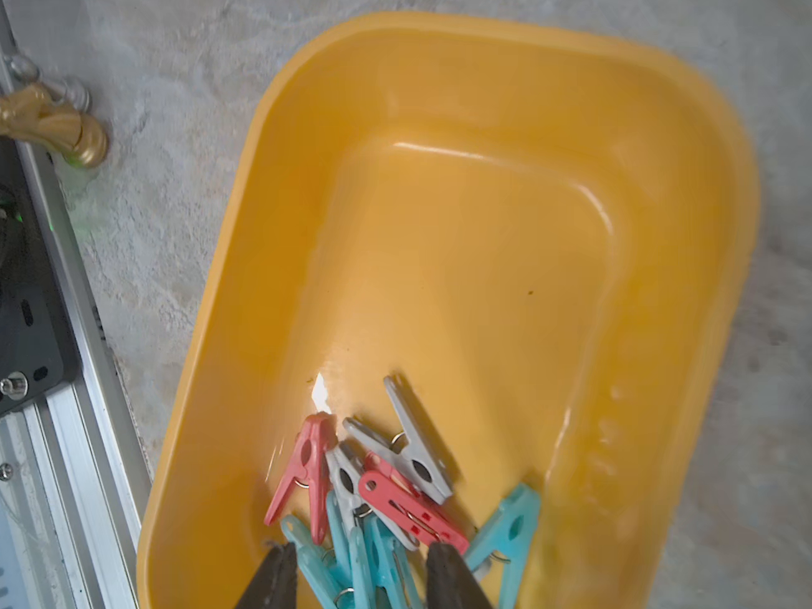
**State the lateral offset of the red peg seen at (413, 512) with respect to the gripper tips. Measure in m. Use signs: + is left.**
-0.022

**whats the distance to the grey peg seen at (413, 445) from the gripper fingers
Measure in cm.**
9.6

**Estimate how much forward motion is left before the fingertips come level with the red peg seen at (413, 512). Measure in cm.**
6.7

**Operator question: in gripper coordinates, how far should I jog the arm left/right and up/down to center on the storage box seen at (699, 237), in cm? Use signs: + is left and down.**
[-10.7, -5.1]

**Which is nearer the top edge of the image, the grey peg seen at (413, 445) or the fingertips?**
the grey peg seen at (413, 445)

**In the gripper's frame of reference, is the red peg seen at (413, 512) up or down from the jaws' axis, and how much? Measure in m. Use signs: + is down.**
0.062

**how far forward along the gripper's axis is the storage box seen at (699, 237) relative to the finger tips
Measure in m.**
0.069

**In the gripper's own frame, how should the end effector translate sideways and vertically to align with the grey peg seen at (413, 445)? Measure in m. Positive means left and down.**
[-0.022, 0.042]

